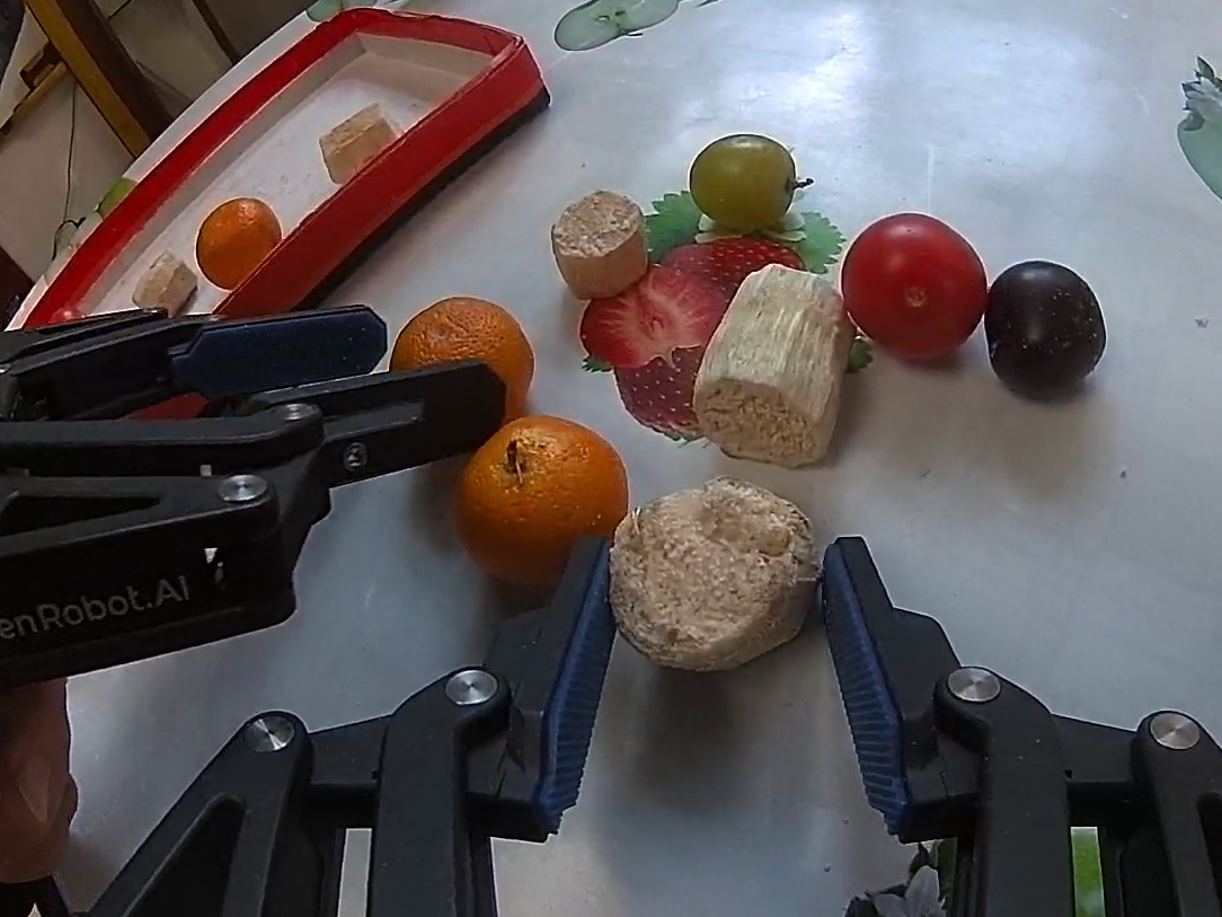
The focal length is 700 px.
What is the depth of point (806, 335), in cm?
13.4
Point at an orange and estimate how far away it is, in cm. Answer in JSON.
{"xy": [543, 483], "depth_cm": 12.3}
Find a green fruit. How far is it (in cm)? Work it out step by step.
Location: (744, 177)
Edge pixels: (689, 183), (799, 183)
Size in pixels = 799 - 689 = 110 px
True size ~ 2.9 cm
Distance = focal length * true size / size in pixels = 700 * 2.9 / 110 = 18.5 cm
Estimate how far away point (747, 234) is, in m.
0.185
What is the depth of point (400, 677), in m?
0.134
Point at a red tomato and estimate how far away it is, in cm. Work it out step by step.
Location: (913, 279)
Edge pixels: (857, 237), (970, 334)
Size in pixels = sqrt((970 - 857)**2 + (334 - 237)**2) = 149 px
True size ~ 3.1 cm
Distance = focal length * true size / size in pixels = 700 * 3.1 / 149 = 14.6 cm
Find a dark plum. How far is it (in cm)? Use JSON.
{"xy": [1045, 325], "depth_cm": 12.8}
